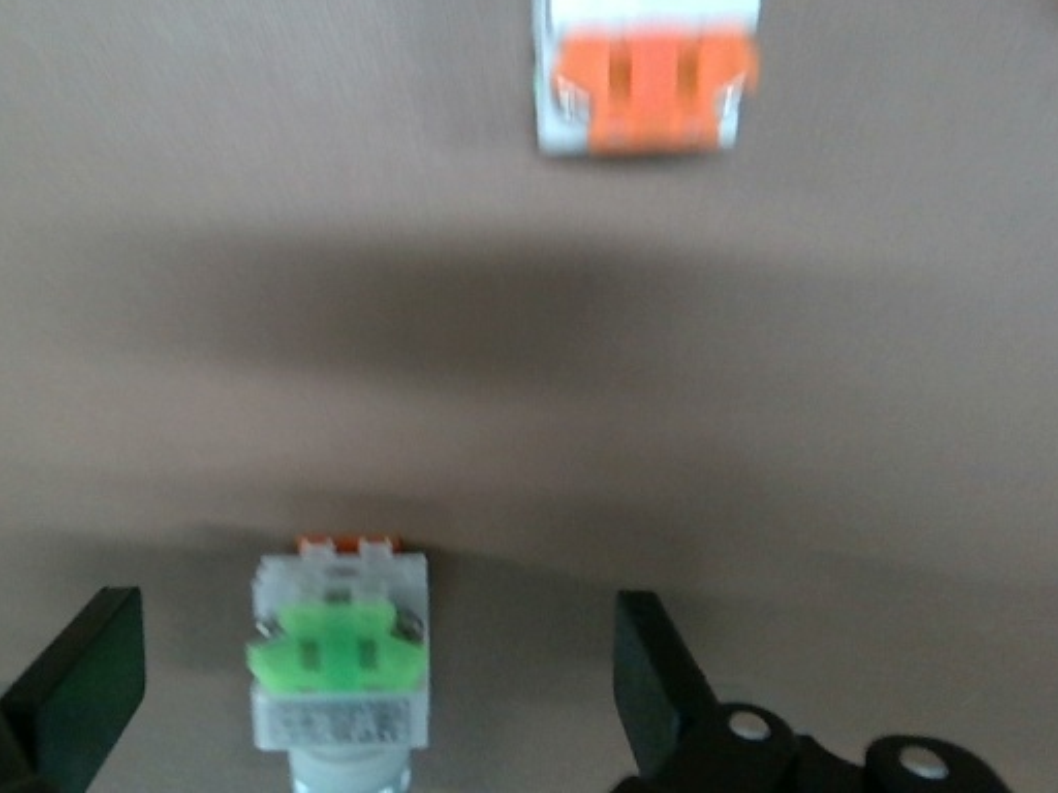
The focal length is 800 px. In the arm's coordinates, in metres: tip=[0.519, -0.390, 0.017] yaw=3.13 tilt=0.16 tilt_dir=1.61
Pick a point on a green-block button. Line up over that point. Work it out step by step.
Green-block button: pixel (337, 680)
Going straight down, the gripper lands at: (382, 605)
Error right in the picture ≈ -0.010 m
Error up in the picture ≈ -0.015 m
Picture right, in the arm's axes = (cos(yaw), sin(yaw)) = (cos(3.13), sin(3.13)) = (-1.000, 0.012)
Picture up, in the arm's axes = (-sin(yaw), cos(yaw)) = (-0.012, -1.000)
Move = error right · picture right + error up · picture up = -0.010 · (-1.000, 0.012) + (-0.015) · (-0.012, -1.000) = (0.010, 0.015) m
Target = tip + move = (0.519, -0.390) + (0.010, 0.015) = (0.529, -0.375) m
Distance to move = √(0.010² + 0.015²) = 0.018 m
Already lined up (within 0.02 m)? 0.018 < 0.02, so yes
